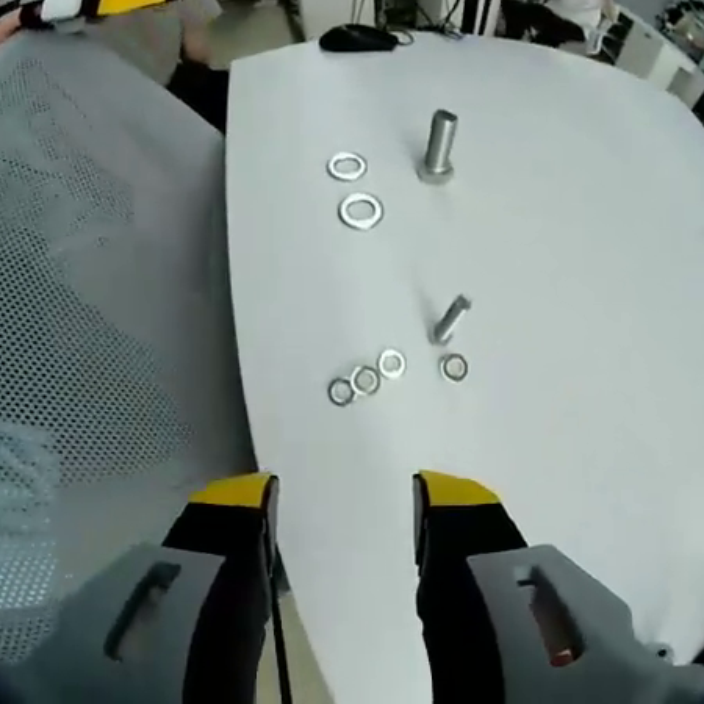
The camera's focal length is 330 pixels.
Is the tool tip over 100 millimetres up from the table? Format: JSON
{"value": false}
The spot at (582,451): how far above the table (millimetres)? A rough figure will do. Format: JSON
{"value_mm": 0}
